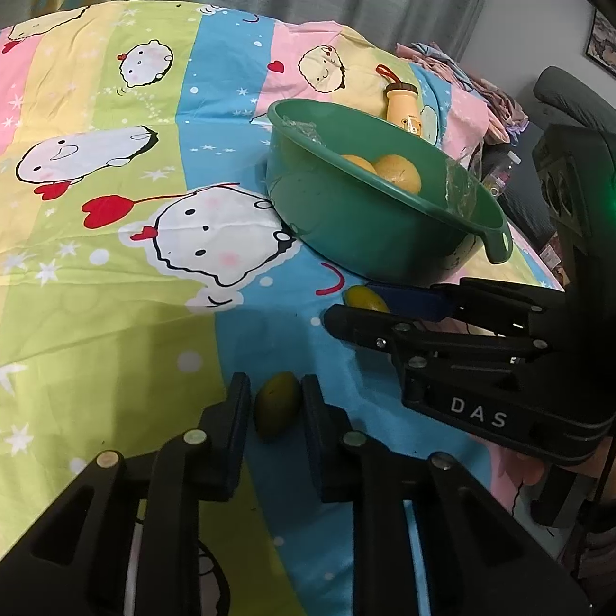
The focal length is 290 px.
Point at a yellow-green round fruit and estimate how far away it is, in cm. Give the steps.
Location: (279, 398)
Endpoints: (254, 422), (299, 386)
Size in the image = √((299 − 254)² + (422 − 386)²) = 58 px
Real size ≈ 2.4 cm
Distance from the camera = focal length × real size ÷ size in the image = 290 × 2.4 ÷ 58 = 12.0 cm
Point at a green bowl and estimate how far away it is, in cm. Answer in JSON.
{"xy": [382, 231], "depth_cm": 14.9}
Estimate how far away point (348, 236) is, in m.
0.165
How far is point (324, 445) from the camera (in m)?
0.077
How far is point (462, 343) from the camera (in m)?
0.091
